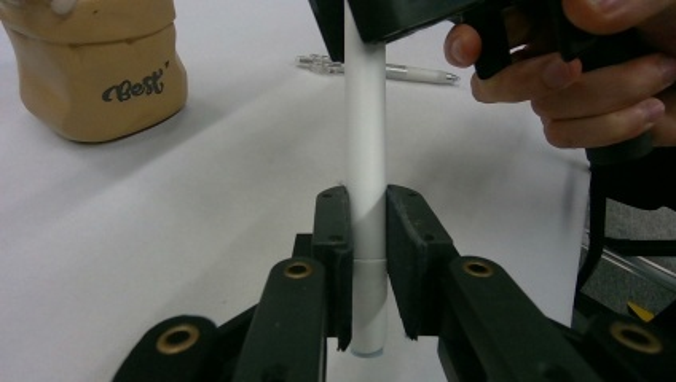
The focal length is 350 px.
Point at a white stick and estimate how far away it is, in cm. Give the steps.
Pixel: (364, 56)
Edges: (364, 45), (367, 355)
Size in the image = √((367 - 364)² + (355 - 45)²) = 310 px
Actual size ≈ 8.4 cm
Distance = focal length · actual size / size in the image = 350 · 8.4 / 310 = 9.5 cm
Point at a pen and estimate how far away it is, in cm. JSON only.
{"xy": [318, 62], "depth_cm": 29.0}
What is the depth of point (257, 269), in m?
0.166
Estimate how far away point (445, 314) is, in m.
0.071
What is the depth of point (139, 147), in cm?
20.3
